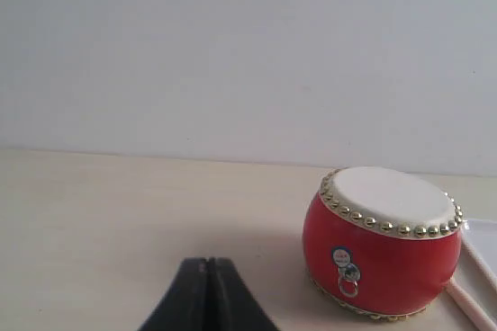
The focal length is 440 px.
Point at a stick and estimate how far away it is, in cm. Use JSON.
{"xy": [472, 312], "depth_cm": 42.2}
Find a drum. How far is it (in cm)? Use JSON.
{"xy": [380, 243], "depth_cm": 36.6}
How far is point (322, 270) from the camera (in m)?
0.41
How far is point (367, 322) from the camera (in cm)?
40.5
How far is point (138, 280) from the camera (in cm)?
43.5
